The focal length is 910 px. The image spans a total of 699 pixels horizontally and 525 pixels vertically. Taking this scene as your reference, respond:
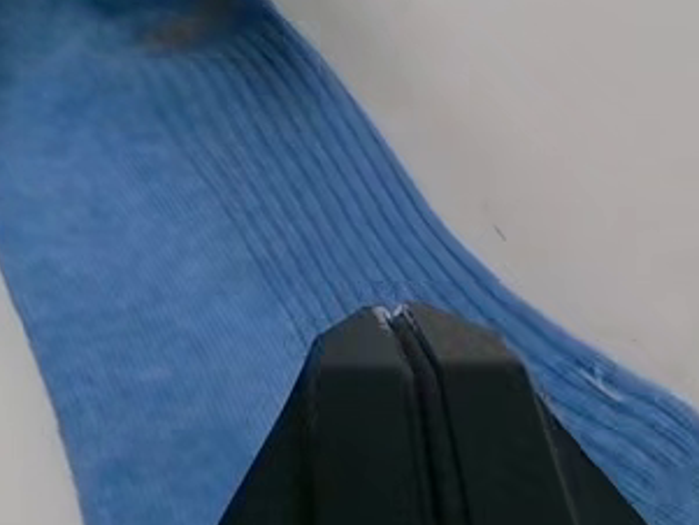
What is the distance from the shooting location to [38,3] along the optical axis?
20.7 centimetres

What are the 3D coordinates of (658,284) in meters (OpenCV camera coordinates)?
(0.054, 0.004, 0.161)

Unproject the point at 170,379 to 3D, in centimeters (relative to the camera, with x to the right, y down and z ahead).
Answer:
(-2.8, 1.8, 14.1)

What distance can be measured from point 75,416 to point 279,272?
1.59 inches

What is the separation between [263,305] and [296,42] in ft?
0.237

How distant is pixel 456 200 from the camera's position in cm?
17.5

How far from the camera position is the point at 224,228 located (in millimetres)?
161

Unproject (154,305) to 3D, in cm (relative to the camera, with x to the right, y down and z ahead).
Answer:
(-3.3, 0.7, 15.1)

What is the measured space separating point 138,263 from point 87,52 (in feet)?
0.209

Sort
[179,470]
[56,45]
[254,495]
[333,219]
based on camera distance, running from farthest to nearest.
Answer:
[56,45] > [333,219] > [179,470] > [254,495]

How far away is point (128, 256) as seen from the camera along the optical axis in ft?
0.517

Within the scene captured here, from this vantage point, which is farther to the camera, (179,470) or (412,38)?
(412,38)

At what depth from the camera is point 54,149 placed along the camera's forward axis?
0.579ft

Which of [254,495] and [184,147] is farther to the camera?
[184,147]

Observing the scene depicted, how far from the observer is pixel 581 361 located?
0.472 ft

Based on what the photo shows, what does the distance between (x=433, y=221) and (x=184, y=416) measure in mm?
56

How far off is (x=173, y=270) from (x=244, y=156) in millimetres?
30

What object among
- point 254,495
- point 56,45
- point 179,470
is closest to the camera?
point 254,495

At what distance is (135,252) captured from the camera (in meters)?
0.158

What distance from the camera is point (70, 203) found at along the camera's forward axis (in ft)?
0.547

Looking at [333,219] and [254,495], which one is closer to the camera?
[254,495]

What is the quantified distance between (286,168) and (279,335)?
3.8 cm

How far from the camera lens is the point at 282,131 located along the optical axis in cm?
17.7
